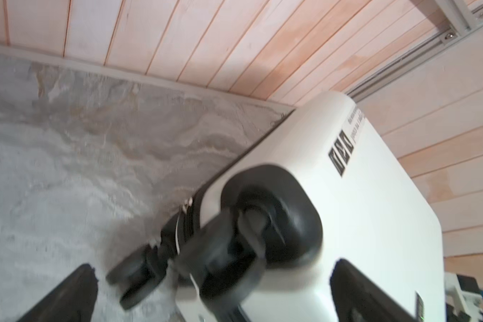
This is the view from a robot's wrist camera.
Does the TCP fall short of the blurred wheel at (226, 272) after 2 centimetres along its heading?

yes

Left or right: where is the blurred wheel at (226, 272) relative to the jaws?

right

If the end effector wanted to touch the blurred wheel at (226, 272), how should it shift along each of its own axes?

1.1 centimetres to the right; 7.2 centimetres down; 5.3 centimetres forward

